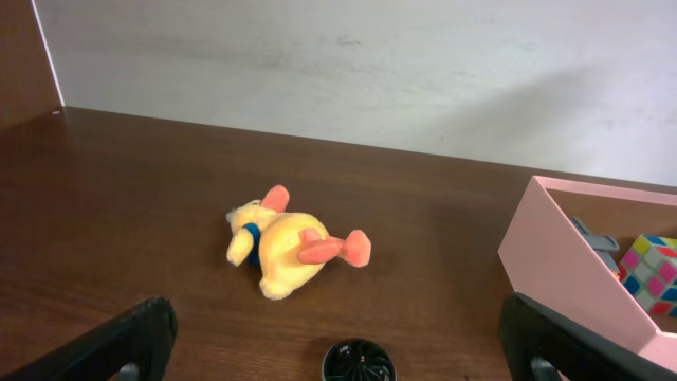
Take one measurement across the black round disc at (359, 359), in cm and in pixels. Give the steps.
Real size: about 4.7 cm
Opposite edges: (324, 359), (389, 359)
Apparent size = 389 - 324 = 65 px
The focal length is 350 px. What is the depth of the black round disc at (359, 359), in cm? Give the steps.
Distance from the camera = focal length * real size / apparent size = 350 * 4.7 / 65 = 25.3 cm
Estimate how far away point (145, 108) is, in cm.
62.4
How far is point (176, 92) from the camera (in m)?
0.604
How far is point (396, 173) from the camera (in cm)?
54.4
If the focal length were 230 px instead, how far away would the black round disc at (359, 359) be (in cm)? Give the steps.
Distance from the camera = focal length * real size / apparent size = 230 * 4.7 / 65 = 16.6 cm
